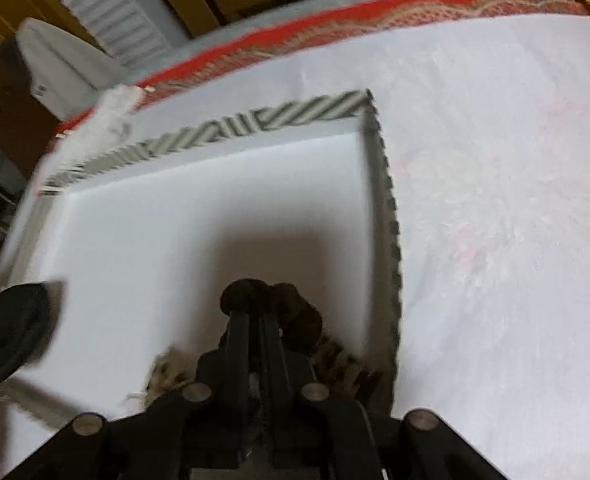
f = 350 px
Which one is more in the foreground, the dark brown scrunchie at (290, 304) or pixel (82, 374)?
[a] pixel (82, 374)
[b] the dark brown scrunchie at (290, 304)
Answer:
[b] the dark brown scrunchie at (290, 304)
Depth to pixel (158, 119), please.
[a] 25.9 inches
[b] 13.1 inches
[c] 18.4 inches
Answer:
[b] 13.1 inches
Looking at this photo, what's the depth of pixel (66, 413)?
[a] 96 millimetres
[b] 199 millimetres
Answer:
[b] 199 millimetres
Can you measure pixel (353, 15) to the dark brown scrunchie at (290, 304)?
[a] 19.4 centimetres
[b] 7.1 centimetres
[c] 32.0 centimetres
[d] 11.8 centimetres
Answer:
[c] 32.0 centimetres
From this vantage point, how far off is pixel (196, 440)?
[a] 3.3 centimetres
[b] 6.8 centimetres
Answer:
[b] 6.8 centimetres
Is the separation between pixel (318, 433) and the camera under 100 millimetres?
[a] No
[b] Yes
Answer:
[b] Yes
